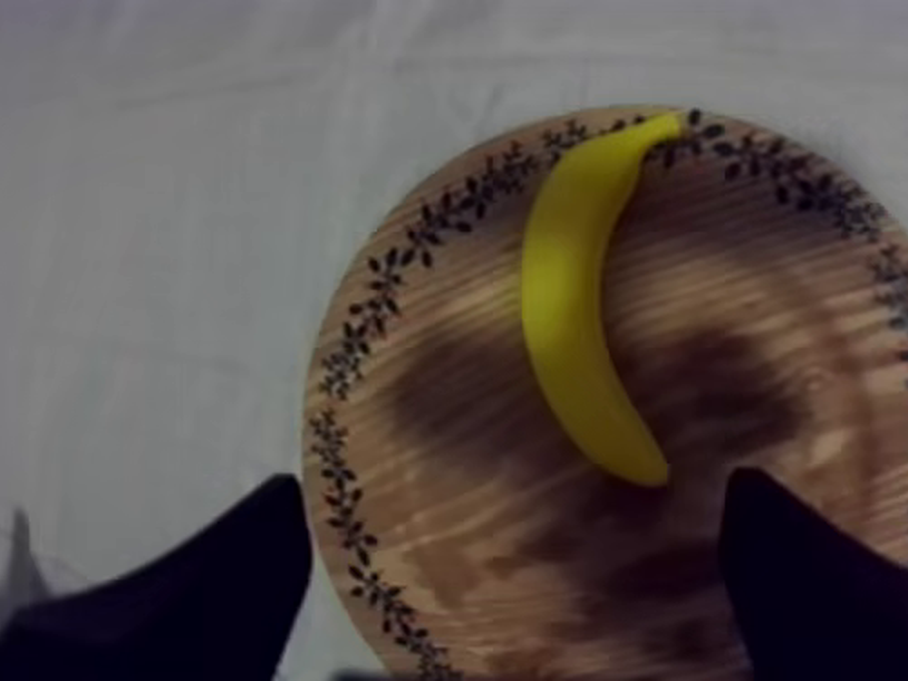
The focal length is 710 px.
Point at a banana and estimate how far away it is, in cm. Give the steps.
Location: (580, 297)
Edges: (589, 459), (606, 134)
Span in pixels = sqrt((606 - 589)^2 + (459 - 134)^2) = 325 px
Real span: about 13.0 cm
Depth = focal length * real span / span in pixels = 710 * 13.0 / 325 = 28.4 cm
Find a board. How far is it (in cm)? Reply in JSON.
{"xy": [785, 346], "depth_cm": 27.6}
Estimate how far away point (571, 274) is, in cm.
26.8
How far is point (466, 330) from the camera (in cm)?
31.2
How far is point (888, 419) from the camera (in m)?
0.260
